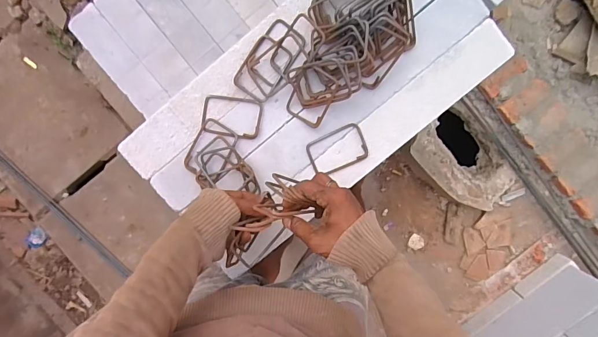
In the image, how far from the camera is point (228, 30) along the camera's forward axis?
77.4cm

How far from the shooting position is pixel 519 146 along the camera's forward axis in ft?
3.96

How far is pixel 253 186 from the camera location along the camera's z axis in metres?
0.61

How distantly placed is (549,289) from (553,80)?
678 mm

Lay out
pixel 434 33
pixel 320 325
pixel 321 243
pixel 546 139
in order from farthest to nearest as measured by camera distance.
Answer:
pixel 546 139 → pixel 434 33 → pixel 320 325 → pixel 321 243

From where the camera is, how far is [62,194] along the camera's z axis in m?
1.41

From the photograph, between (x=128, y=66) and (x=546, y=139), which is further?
(x=546, y=139)

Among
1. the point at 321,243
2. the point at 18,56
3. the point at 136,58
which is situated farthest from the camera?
the point at 18,56

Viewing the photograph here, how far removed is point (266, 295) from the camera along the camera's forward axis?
1.863 ft

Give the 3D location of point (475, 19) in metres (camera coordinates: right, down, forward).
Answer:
(0.276, -0.233, 0.585)

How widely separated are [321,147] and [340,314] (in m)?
0.26

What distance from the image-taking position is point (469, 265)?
129.6cm

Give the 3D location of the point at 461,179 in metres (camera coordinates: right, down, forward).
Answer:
(0.529, 0.035, 1.215)

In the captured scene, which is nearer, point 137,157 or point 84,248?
point 137,157

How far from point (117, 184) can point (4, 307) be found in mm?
588

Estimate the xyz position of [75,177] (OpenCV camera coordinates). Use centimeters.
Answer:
(-84.9, 3.4, 141.7)

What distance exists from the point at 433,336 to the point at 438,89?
38.0cm

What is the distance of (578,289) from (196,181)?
1.20 meters

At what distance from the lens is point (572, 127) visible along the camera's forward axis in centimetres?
118.3

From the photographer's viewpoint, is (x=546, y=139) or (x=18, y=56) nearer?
(x=546, y=139)

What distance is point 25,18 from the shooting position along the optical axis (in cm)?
134.1

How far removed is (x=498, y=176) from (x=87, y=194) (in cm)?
149.0

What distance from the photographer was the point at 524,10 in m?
1.17
